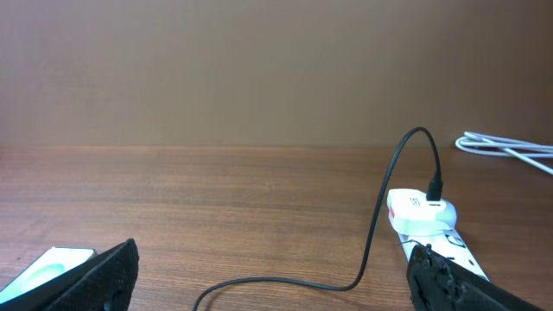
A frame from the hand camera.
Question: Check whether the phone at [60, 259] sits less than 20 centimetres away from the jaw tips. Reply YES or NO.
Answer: NO

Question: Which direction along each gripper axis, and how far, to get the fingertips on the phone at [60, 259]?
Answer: left: 27.1 centimetres, then down: 19.5 centimetres, then forward: 19.1 centimetres

